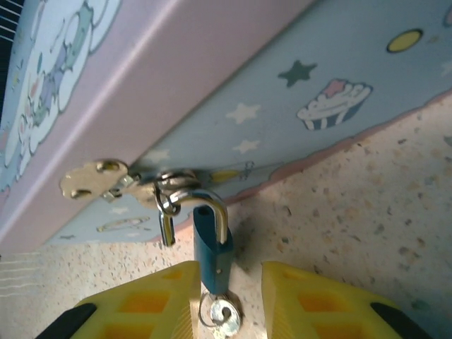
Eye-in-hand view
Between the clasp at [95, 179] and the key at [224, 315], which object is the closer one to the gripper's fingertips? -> The key
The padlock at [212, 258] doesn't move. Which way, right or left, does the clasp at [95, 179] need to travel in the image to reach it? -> Right
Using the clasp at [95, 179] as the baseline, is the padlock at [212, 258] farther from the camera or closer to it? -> Farther
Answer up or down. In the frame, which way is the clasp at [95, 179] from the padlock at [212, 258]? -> Up
